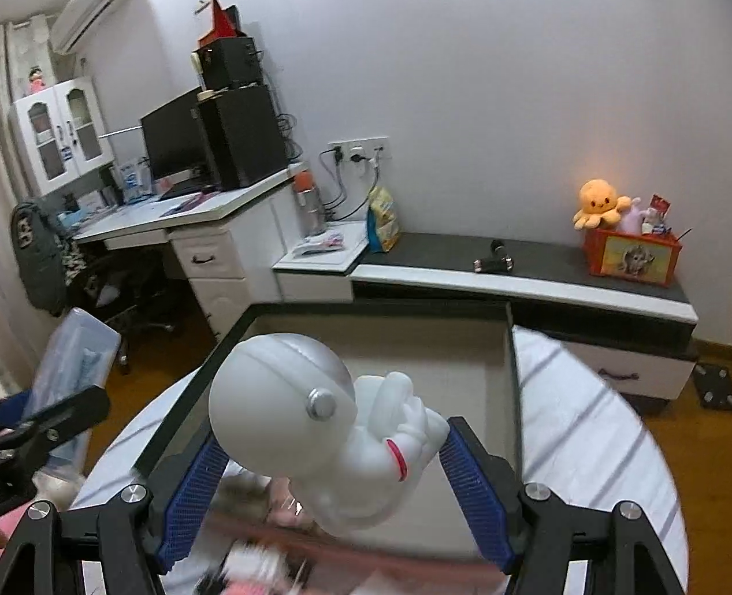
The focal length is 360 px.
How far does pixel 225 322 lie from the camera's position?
1.31 metres

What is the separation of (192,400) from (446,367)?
244mm

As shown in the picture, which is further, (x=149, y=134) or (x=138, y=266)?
(x=138, y=266)

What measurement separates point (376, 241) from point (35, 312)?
2.24 metres

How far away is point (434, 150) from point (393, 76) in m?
0.31

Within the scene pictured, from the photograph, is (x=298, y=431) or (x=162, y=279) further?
(x=162, y=279)

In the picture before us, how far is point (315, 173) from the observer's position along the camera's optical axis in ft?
4.63

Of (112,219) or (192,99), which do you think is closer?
(192,99)

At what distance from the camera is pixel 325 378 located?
0.09m

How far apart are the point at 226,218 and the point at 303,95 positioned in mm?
608

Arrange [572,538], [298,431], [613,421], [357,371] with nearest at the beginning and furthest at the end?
[572,538], [298,431], [613,421], [357,371]

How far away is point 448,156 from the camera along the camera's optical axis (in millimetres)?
1190

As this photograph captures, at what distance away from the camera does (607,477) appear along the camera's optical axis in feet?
0.67

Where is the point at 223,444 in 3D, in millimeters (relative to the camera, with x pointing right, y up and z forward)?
(-40, -41, 88)

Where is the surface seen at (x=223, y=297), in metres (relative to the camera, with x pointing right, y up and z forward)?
(-0.516, 0.005, 1.232)

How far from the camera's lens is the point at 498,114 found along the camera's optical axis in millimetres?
1036

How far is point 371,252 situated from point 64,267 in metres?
1.44

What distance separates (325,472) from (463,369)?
264mm

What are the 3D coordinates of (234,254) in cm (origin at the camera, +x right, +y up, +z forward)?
(-42.0, 14.5, 109.6)

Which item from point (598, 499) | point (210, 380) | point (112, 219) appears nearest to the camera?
point (598, 499)

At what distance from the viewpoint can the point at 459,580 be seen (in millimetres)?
162

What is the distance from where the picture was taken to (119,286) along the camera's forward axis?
1.48 meters

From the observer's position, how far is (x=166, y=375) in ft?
4.88
